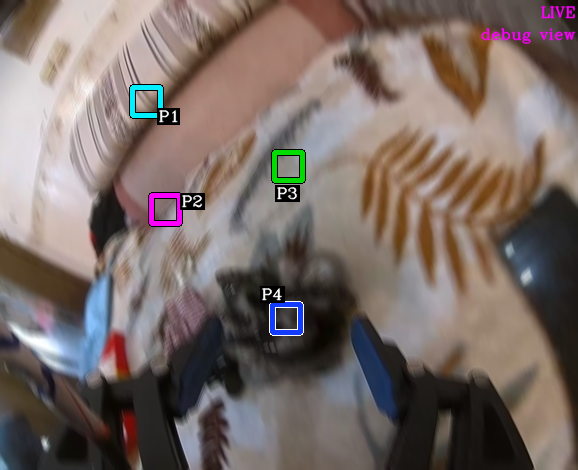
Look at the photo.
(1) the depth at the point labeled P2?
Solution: around 59.2 cm
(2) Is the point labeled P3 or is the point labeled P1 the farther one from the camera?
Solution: the point labeled P1
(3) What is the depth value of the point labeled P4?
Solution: around 13.0 cm
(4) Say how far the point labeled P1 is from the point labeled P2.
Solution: around 29.6 cm
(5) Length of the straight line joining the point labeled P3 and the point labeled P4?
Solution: around 19.6 cm
